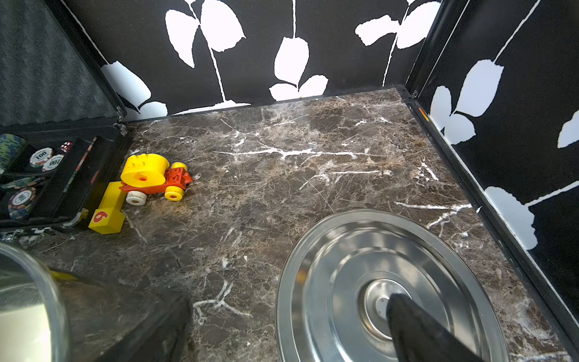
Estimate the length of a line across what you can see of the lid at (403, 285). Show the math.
True size ≈ 26.1 cm
Edge pixels: (279, 285), (480, 285)
Size in the image = 480 − 279 = 201 px
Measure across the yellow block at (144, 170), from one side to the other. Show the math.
True size ≈ 4.9 cm
Edge pixels: (144, 154), (144, 186)
Size in the image = 186 − 154 = 32 px
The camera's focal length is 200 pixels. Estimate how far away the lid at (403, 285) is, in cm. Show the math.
Depth = focal length × true size / size in the image = 200 × 26.1 / 201 = 26.0 cm
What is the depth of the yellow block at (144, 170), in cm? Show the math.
Depth = focal length × true size / size in the image = 200 × 4.9 / 32 = 30.6 cm
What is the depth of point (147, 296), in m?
0.27
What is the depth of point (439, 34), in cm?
41.9
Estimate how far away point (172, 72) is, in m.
0.43
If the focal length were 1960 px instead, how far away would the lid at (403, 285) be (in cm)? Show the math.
Depth = focal length × true size / size in the image = 1960 × 26.1 / 201 = 254.5 cm
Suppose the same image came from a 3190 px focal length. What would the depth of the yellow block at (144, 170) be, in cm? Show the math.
Depth = focal length × true size / size in the image = 3190 × 4.9 / 32 = 488.5 cm
